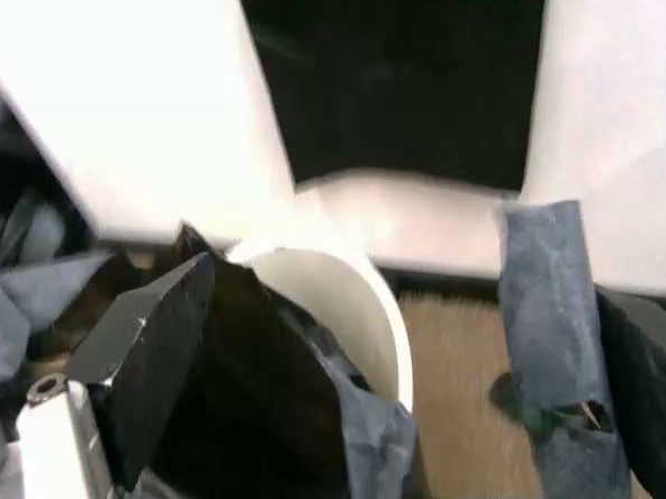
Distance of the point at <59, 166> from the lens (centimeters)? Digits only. 76.8
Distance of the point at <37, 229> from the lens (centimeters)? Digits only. 78.7
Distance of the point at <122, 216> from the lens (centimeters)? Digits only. 80.3
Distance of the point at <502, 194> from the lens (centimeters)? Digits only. 44.3
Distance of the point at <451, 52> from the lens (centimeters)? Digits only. 37.3
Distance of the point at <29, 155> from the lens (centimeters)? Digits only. 79.1
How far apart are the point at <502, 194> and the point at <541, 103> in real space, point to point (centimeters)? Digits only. 8.5
